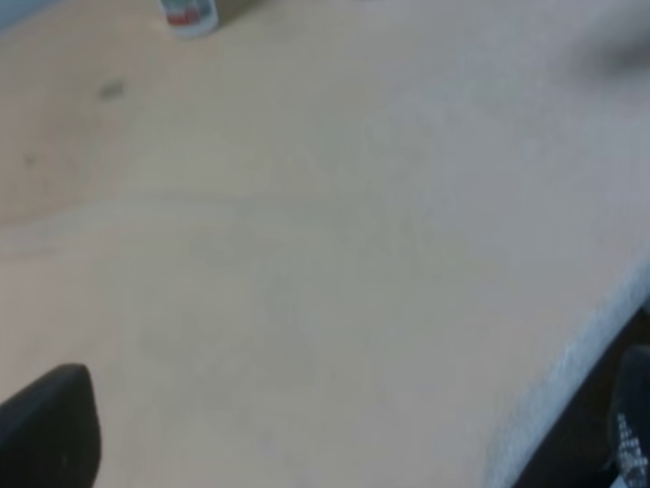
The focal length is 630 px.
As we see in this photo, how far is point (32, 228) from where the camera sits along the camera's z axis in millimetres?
479

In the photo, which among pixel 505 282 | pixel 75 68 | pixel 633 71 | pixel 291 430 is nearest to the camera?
pixel 291 430

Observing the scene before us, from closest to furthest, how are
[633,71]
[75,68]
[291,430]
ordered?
[291,430], [633,71], [75,68]

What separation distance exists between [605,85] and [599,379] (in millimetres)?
256

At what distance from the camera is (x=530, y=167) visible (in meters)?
0.479

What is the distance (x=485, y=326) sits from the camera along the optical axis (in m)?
0.409

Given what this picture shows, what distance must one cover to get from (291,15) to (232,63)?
0.081 m

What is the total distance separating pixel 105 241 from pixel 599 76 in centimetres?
41.4

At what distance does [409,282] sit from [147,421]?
7.45 inches

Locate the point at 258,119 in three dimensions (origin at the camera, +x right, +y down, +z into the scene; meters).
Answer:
(-0.056, -0.105, 0.530)

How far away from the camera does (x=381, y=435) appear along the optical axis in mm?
373

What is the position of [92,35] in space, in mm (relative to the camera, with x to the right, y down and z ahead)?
(-222, -199, 607)

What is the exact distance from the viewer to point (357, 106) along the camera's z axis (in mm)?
530

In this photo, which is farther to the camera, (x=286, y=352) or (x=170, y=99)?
(x=170, y=99)

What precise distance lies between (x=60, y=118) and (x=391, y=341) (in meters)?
0.349

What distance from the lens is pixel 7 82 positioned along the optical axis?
0.578 metres

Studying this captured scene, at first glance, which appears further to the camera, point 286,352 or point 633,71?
point 633,71

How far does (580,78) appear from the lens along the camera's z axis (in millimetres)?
526

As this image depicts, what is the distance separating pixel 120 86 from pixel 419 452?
0.402 meters

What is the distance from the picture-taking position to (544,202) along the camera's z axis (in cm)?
46.0

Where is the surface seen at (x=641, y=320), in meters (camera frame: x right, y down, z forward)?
(0.200, 0.049, 0.406)

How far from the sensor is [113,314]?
1.417 ft
